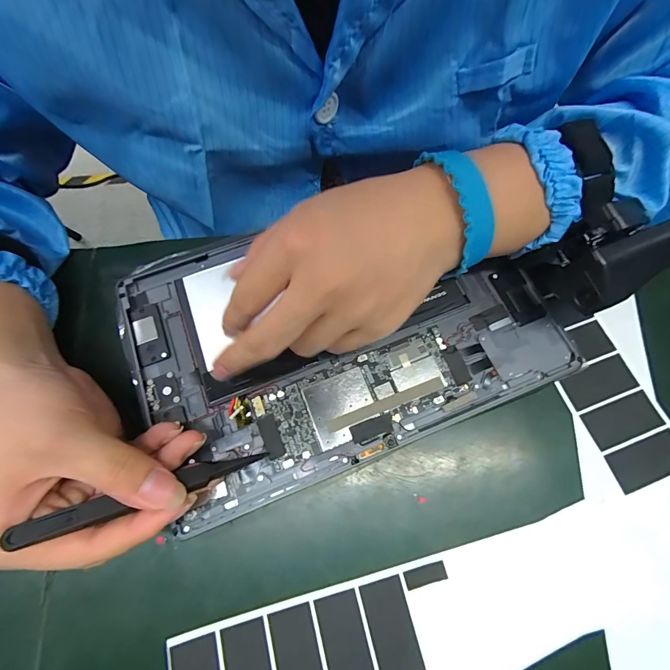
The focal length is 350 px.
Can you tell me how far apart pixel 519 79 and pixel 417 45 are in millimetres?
69

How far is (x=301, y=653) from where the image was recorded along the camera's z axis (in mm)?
193

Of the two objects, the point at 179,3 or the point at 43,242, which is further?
the point at 43,242

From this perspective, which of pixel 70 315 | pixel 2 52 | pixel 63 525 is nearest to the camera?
pixel 63 525

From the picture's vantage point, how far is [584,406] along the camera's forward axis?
0.768ft

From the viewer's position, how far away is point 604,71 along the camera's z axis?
22.6cm

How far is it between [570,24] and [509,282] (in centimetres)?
14.3

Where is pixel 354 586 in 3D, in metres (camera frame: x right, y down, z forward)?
(0.011, 0.145, 0.202)

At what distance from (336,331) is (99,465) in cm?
12.0

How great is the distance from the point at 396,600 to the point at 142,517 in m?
0.146

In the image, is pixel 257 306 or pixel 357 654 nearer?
pixel 257 306

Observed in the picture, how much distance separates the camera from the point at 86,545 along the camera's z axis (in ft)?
0.504

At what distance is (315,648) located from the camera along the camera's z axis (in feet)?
0.634

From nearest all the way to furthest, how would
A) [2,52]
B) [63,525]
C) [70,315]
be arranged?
[63,525], [2,52], [70,315]

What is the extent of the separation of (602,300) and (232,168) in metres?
0.246

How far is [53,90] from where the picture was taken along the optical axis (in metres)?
0.203

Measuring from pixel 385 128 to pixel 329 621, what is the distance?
31.3cm

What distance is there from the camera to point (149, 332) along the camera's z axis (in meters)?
0.227

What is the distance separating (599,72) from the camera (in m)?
0.228

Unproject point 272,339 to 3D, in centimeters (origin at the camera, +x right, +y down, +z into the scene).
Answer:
(-2.9, 0.2, 16.4)

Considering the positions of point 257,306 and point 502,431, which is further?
point 502,431

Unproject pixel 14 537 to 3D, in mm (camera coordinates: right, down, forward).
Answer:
(-133, 84, 146)

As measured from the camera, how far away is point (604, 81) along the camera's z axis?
0.228m
